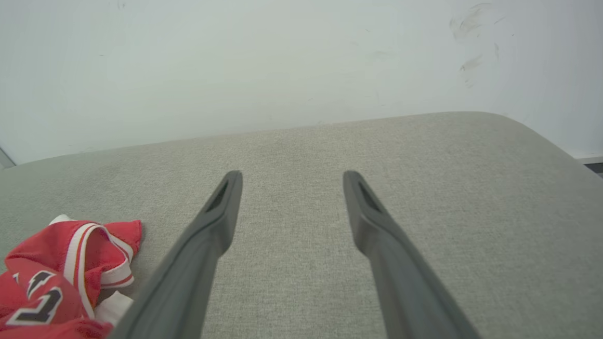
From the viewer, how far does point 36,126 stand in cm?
68.3

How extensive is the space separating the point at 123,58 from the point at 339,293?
687mm

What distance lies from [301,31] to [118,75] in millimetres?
462

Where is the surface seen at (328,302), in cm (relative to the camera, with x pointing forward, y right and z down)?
(20.6, 2.1, 10.7)

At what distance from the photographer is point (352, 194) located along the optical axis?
95mm

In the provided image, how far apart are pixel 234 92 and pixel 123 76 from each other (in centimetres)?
27.9

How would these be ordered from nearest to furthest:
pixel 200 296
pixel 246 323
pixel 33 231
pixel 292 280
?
1. pixel 200 296
2. pixel 246 323
3. pixel 292 280
4. pixel 33 231

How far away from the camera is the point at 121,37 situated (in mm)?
540

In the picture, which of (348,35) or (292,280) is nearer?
(292,280)

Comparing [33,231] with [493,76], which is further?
[493,76]

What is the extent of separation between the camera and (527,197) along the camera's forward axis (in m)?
0.273

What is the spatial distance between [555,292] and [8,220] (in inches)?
25.44

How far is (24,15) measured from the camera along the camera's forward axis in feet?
1.665

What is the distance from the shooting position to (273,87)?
608mm

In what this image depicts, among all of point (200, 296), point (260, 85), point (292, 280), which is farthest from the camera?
point (260, 85)

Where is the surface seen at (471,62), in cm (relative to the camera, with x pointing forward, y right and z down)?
(56.8, 38.1, -24.1)

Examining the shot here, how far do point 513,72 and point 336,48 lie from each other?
413 mm

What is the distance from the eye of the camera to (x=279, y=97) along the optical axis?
623mm

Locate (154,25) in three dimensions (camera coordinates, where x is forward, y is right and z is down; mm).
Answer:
(527, -325, -319)

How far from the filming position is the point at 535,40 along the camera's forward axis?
1.762 ft

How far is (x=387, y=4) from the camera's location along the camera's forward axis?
50.5cm

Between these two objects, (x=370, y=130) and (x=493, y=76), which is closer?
(x=370, y=130)

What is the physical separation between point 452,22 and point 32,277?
2.387 feet
